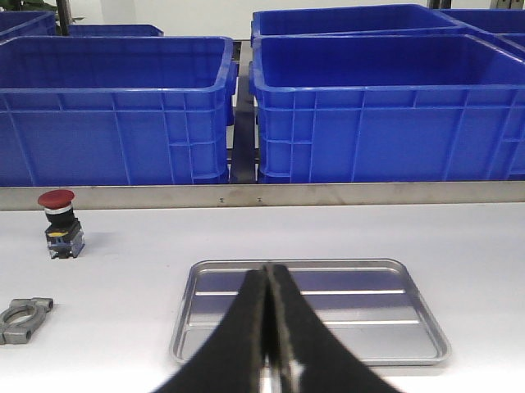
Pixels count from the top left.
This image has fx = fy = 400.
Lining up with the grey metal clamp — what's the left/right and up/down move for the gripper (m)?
0.230 meters left, 0.182 meters down
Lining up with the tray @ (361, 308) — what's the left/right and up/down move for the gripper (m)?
0.095 meters right, 0.180 meters down
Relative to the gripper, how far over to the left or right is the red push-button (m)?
0.237 meters left
